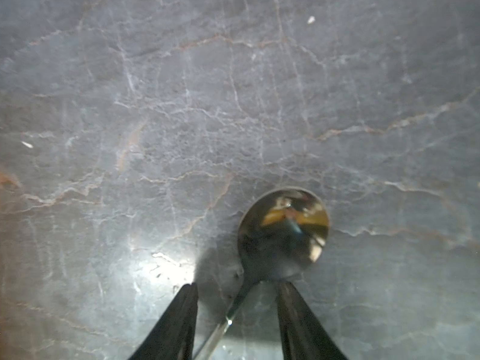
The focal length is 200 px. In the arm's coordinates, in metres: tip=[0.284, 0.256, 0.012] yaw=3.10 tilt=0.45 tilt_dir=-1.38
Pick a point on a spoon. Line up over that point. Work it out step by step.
Spoon: pixel (284, 225)
Where the gripper would land: (239, 288)
Offset right in the picture ≈ 0.021 m
Offset up in the picture ≈ 0.030 m
Picture right, in the arm's axes = (cos(yaw), sin(yaw)) = (cos(3.10), sin(3.10)) = (-0.999, 0.042)
Picture up, in the arm's axes = (-sin(yaw), cos(yaw)) = (-0.042, -0.999)
Move = offset right · picture right + offset up · picture up = 0.021 · (-0.999, 0.042) + 0.030 · (-0.042, -0.999) = (-0.022, -0.029) m
New position = tip + move = (0.284, 0.256) + (-0.022, -0.029) = (0.262, 0.227) m
Length of the move = √((-0.022)² + (-0.029)²) = 0.036 m
Lined up before the move (within 0.02 m)? 0.036 ≥ 0.02, so no
